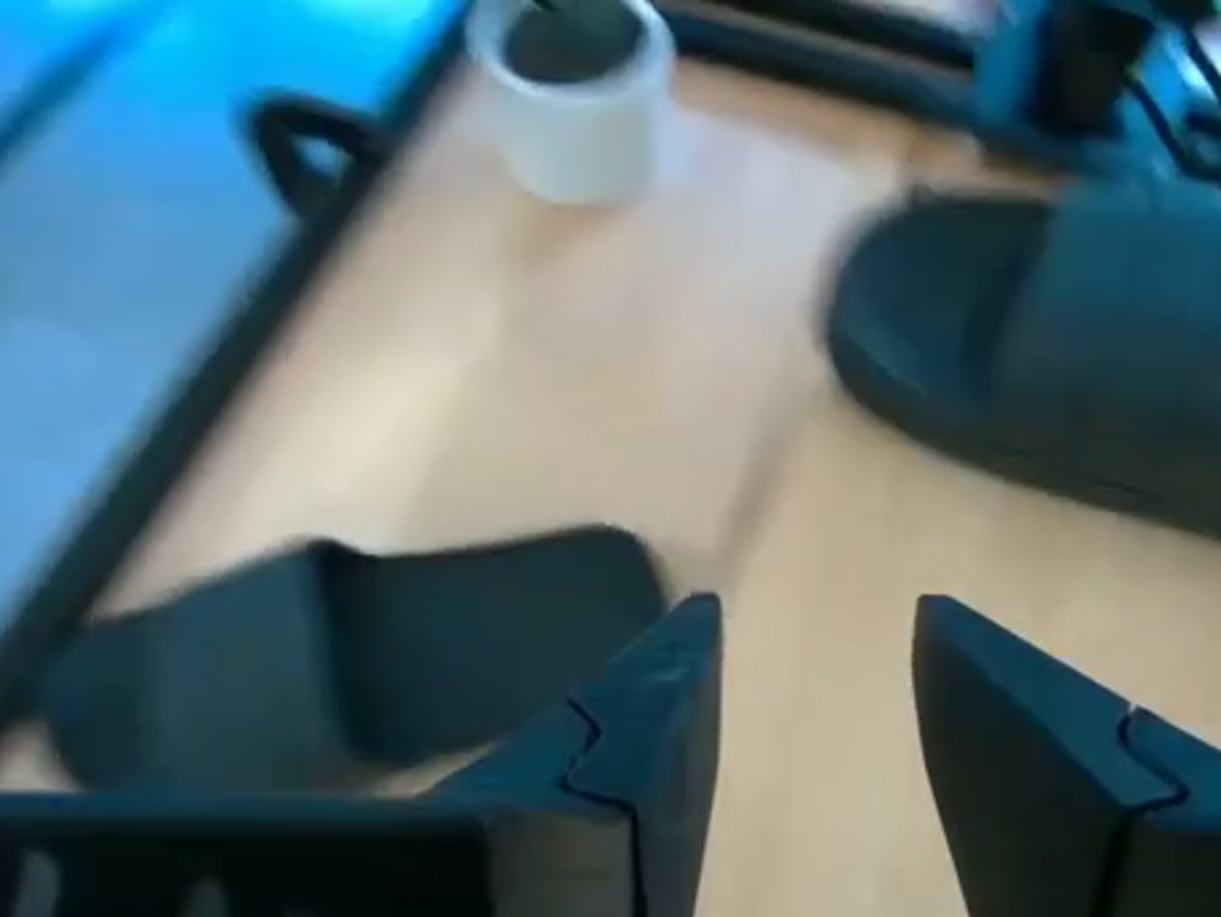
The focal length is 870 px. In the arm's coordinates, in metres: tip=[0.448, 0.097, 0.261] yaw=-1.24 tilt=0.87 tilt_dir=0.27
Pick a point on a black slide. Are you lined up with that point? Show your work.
Black slide: at (1102, 342)
Where the gripper would land if lowered straight down: (721, 871)
Error right in the image: about 0.092 m
Error up in the image: about 0.112 m
Image right, in the arm's axes = (cos(yaw), sin(yaw)) = (cos(-1.24), sin(-1.24)) = (0.325, -0.946)
Image up, in the arm's axes = (-sin(yaw), cos(yaw)) = (0.946, 0.325)
Move = error right * image right + error up * image up = 0.092 * (0.325, -0.946) + 0.112 * (0.946, 0.325) = (0.136, -0.051) m
Target = tip + move = (0.448, 0.097) + (0.136, -0.051) = (0.584, 0.046) m
Distance to move = sqrt(0.136^2 + (-0.051)^2) = 0.145 m
Lined up (within 0.02 m)? 0.145 >= 0.02, so no
